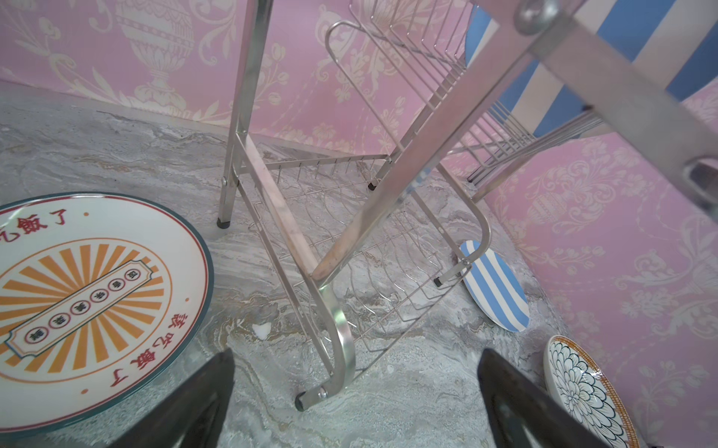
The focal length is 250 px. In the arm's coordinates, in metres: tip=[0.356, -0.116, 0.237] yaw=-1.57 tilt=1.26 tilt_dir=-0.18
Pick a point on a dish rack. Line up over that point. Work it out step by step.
Dish rack: pixel (342, 240)
Where the gripper would land: (243, 426)
Gap right in the picture: about 0.002 m
Gap up in the picture: about 0.069 m
Picture right, in the arm's axes = (cos(yaw), sin(yaw)) = (cos(-1.57), sin(-1.57)) = (0.001, -1.000)
Picture up, in the arm's axes = (-sin(yaw), cos(yaw)) = (1.000, 0.001)
Move = gap right * picture right + gap up * picture up = 0.002 * (0.001, -1.000) + 0.069 * (1.000, 0.001) = (0.069, -0.002) m
Target = tip + move = (0.356, -0.116) + (0.069, -0.002) = (0.425, -0.118) m
Length of the move = sqrt(0.069^2 + (-0.002)^2) = 0.069 m
Lined up already (within 0.02 m)? 0.069 >= 0.02, so no
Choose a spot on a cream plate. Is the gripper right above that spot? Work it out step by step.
Cream plate: pixel (108, 276)
Where the gripper would land: (243, 426)
Gap right in the picture: about -0.159 m
Gap up in the picture: about 0.104 m
Picture right, in the arm's axes = (cos(yaw), sin(yaw)) = (cos(-1.57), sin(-1.57)) = (0.001, -1.000)
Picture up, in the arm's axes = (-sin(yaw), cos(yaw)) = (1.000, 0.001)
Move = gap right * picture right + gap up * picture up = -0.159 * (0.001, -1.000) + 0.104 * (1.000, 0.001) = (0.104, 0.159) m
Target = tip + move = (0.356, -0.116) + (0.104, 0.159) = (0.460, 0.043) m
Length of the move = sqrt(0.104^2 + 0.159^2) = 0.190 m
Lined up (within 0.02 m)? 0.190 >= 0.02, so no
